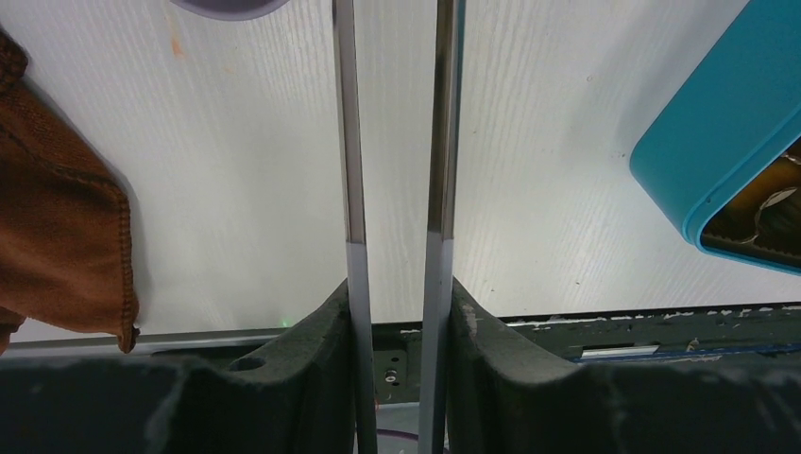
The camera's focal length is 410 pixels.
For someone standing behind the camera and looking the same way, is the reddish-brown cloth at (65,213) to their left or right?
Left.
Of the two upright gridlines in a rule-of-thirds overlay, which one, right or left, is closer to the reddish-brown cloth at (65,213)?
Left.
